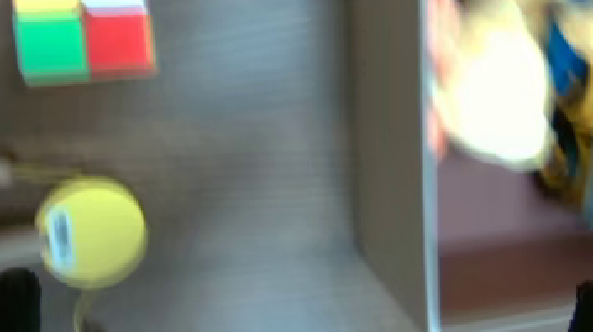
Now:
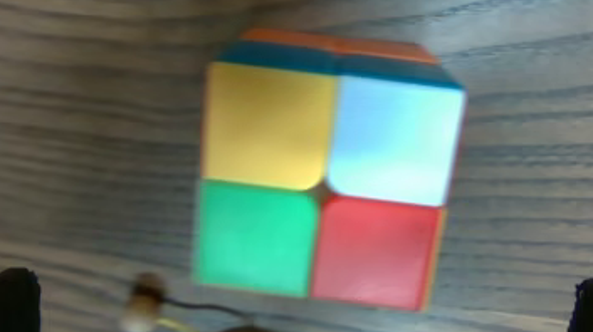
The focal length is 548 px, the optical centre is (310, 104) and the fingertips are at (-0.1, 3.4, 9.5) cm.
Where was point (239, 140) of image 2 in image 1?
out of view
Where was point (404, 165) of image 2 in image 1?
out of view
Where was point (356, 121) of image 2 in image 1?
out of view
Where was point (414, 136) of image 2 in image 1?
out of view
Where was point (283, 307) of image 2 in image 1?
[97, 145]
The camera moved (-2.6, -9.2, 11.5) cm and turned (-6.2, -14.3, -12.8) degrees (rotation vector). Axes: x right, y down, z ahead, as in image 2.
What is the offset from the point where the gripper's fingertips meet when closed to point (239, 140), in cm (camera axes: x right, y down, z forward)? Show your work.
Match in image 1: out of view, so can't triangulate
Depth by eye: about 10.8 cm
Right of the camera = (x - centre x) * depth / focal length = (239 - 310) * 10.8 / 548 = -1.4 cm
Down from the camera = (y - centre y) * depth / focal length = (140 - 104) * 10.8 / 548 = 0.7 cm
Offset = (right, down, depth) - fingertips = (-1.4, 0.7, 10.8) - (-0.1, 3.4, 9.5) = (-1.3, -2.7, 1.3) cm
Between the fingers? no
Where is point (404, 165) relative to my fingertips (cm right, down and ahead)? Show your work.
Match in image 1: out of view, so can't triangulate
Depth by eye: about 10.7 cm
Right of the camera = (x - centre x) * depth / focal length = (404 - 310) * 10.7 / 548 = 1.8 cm
Down from the camera = (y - centre y) * depth / focal length = (165 - 104) * 10.7 / 548 = 1.2 cm
Offset = (right, down, depth) - fingertips = (1.8, 1.2, 10.7) - (-0.1, 3.4, 9.5) = (1.9, -2.2, 1.2) cm
Between the fingers? no
